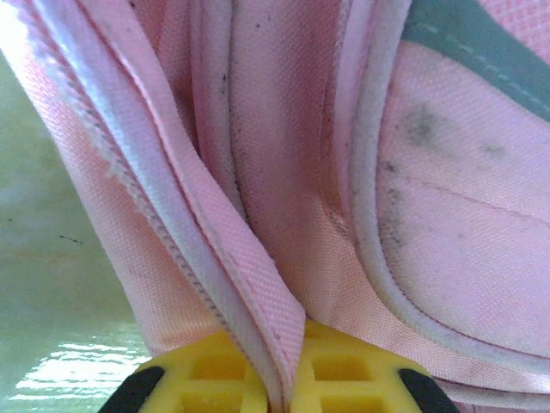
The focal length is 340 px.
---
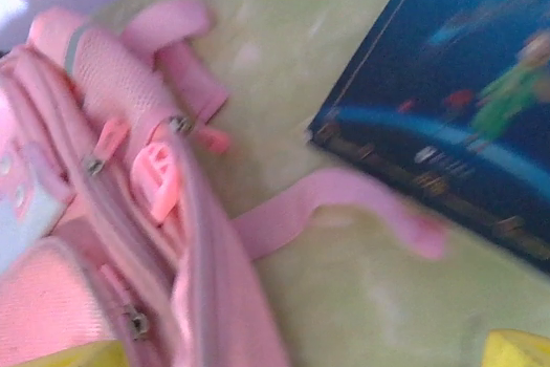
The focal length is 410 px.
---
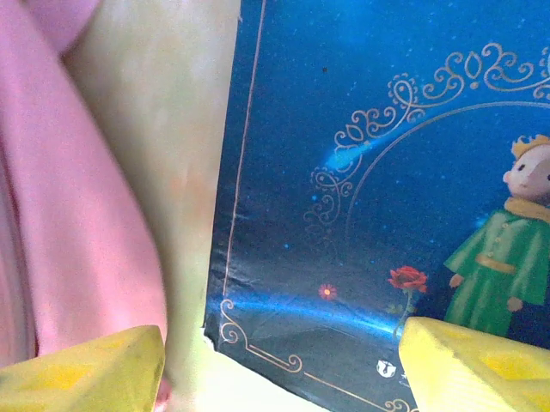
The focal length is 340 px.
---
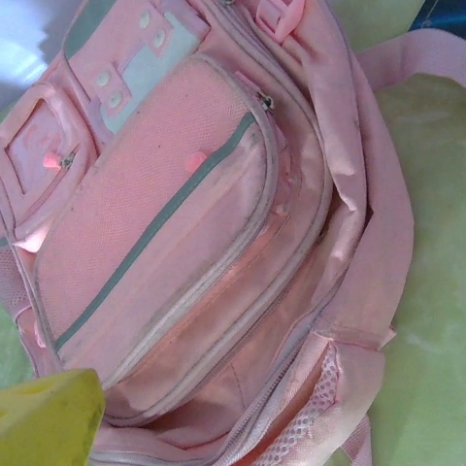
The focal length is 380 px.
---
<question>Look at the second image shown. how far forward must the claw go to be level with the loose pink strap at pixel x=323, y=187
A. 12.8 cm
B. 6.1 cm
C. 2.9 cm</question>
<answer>A.</answer>
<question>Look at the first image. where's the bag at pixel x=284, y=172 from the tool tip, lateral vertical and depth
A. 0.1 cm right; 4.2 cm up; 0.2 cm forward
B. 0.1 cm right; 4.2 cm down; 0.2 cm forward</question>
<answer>A.</answer>
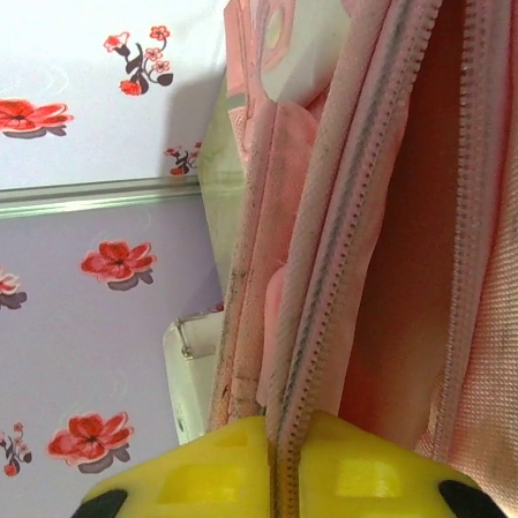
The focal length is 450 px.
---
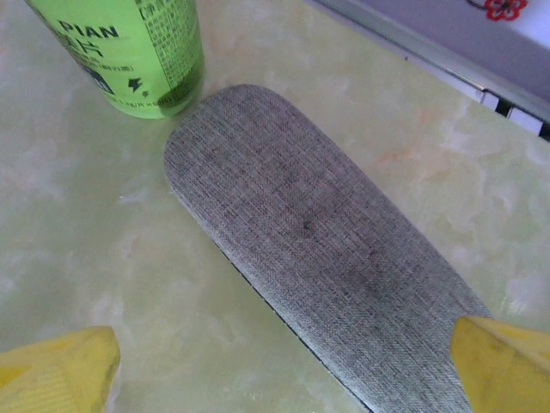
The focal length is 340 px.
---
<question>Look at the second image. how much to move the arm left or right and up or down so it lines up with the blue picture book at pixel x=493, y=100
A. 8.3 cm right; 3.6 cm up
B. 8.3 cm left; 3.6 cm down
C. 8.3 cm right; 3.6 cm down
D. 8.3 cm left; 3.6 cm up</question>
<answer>A.</answer>
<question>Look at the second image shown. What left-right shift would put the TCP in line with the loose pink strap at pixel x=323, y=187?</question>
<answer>1.2 cm right</answer>
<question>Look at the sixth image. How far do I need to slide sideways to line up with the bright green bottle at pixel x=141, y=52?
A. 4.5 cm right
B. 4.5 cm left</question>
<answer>B.</answer>
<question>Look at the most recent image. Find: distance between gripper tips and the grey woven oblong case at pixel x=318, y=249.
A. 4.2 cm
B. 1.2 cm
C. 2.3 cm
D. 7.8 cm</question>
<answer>A.</answer>
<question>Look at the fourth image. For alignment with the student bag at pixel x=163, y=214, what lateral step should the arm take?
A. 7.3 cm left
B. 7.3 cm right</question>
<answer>A.</answer>
